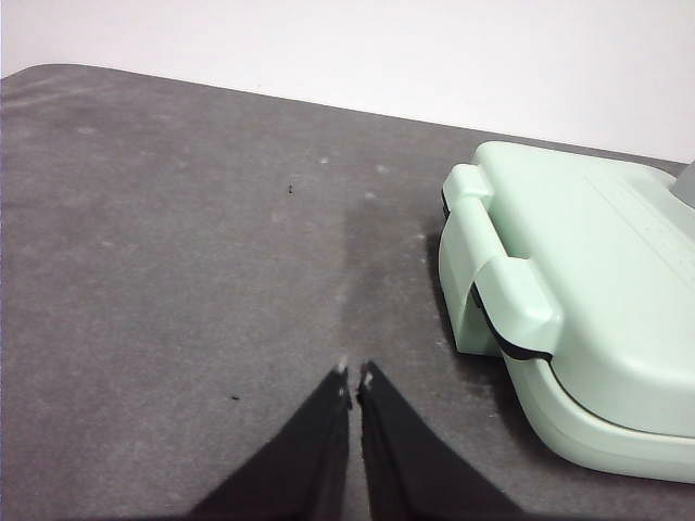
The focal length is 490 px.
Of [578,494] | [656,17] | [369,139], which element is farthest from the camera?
[656,17]

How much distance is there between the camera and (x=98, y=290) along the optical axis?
0.298m

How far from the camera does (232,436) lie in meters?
0.231

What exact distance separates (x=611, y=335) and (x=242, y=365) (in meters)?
0.181

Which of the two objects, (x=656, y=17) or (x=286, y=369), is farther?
(x=656, y=17)

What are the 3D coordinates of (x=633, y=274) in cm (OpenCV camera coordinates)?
(14.0, 0.7, 24.9)

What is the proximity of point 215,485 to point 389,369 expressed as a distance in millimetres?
112

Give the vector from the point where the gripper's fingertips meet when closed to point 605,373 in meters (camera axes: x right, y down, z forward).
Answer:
(0.101, 0.017, 0.079)

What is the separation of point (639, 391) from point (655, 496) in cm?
8.2

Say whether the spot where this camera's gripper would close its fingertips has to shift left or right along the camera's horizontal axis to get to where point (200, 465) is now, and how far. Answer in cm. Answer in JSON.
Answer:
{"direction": "left", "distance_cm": 6.9}

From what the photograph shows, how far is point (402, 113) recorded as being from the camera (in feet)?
2.309

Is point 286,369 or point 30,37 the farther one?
point 30,37

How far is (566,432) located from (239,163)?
37.5 cm

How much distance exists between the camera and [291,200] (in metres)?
0.437

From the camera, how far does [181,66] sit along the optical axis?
2.164ft

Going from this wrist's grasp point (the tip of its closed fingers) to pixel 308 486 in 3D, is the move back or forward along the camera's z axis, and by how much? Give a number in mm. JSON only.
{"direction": "back", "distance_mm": 50}

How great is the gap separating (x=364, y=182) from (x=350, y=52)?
0.843 ft

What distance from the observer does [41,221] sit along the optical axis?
1.137ft

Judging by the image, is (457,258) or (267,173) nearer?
(457,258)

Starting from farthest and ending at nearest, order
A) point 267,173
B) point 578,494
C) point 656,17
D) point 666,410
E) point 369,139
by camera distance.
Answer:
point 656,17, point 369,139, point 267,173, point 578,494, point 666,410

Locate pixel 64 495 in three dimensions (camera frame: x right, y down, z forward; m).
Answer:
(-0.116, 0.093, 0.196)

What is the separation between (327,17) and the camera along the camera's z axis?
24.89 inches

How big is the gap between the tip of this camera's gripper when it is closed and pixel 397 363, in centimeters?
17.1

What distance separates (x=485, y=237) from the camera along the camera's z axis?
288 millimetres

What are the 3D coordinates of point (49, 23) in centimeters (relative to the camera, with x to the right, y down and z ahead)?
(-38.9, -30.2, 62.5)

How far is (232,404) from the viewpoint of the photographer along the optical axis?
246mm

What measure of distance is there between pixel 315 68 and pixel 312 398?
637 mm
